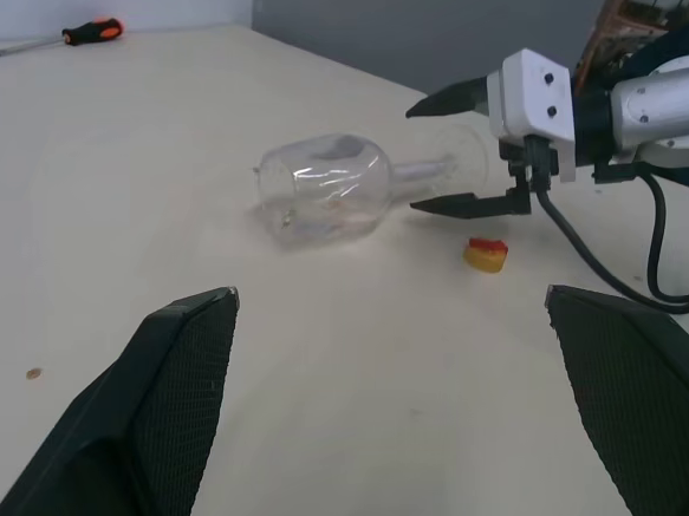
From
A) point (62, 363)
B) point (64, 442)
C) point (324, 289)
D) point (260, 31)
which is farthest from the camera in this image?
point (260, 31)

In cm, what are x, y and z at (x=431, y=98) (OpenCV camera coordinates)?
(6.1, -11.1, 32.4)

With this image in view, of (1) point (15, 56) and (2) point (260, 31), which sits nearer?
(1) point (15, 56)

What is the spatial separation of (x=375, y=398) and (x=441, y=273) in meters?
0.121

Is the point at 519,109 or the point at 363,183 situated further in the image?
the point at 363,183

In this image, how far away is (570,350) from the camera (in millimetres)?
92

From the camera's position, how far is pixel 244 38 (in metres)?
0.774

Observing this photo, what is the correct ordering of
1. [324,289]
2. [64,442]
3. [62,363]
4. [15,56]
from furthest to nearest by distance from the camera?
1. [15,56]
2. [324,289]
3. [62,363]
4. [64,442]

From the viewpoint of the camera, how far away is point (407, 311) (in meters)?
0.287

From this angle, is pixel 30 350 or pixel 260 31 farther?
pixel 260 31

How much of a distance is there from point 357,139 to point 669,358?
0.287 m

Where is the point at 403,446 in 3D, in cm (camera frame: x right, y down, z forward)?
(2.7, 8.6, 21.2)

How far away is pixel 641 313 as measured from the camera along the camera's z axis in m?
0.076

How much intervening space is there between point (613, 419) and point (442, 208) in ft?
0.884

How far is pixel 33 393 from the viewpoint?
206mm

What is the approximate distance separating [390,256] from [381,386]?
11.5 centimetres

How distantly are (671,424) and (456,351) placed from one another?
0.204m

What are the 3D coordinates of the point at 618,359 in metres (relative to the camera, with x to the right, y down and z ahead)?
(0.046, 0.017, 0.076)

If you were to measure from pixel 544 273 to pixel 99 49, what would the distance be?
0.604 metres

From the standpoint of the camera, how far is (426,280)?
31.4 centimetres

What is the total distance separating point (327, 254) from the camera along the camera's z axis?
0.320 metres

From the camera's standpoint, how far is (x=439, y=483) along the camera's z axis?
0.200m

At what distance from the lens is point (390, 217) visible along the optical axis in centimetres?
36.9
